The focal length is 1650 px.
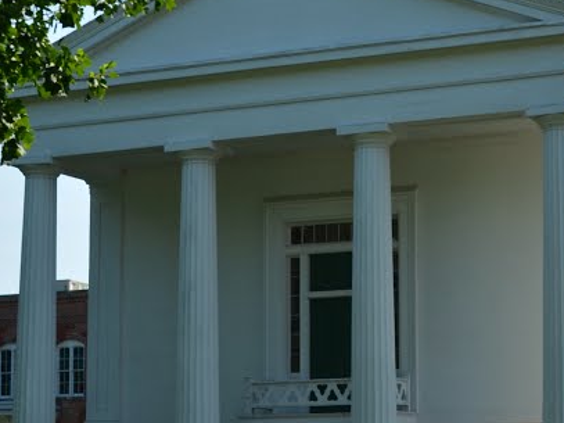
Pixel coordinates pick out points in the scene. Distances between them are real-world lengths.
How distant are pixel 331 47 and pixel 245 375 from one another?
7.05 m

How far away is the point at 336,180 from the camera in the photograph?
102 ft

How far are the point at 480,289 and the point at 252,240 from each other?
478 cm

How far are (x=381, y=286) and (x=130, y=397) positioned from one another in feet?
24.5

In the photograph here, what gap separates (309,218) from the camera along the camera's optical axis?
3128 centimetres

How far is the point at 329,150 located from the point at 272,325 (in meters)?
3.47

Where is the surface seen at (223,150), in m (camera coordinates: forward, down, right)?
(29.23, -1.08, -1.02)

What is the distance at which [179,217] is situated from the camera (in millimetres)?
31747

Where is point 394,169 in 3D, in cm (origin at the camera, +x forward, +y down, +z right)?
(3068, -78, 209)

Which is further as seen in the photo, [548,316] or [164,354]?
[164,354]

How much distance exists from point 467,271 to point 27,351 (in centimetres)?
800

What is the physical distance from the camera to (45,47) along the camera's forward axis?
18116mm

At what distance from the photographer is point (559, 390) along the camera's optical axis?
83.3ft

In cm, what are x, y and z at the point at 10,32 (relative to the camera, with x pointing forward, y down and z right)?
(1797, -193, -292)

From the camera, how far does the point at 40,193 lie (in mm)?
30491

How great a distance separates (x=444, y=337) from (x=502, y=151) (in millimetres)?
3540

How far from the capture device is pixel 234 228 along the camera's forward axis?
32.0m

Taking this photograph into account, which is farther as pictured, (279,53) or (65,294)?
(65,294)

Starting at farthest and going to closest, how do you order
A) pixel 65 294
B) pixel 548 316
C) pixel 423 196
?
pixel 65 294 → pixel 423 196 → pixel 548 316

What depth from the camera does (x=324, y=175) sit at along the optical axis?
102 ft

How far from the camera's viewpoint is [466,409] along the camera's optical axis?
29154 millimetres

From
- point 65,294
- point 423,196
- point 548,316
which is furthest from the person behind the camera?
point 65,294
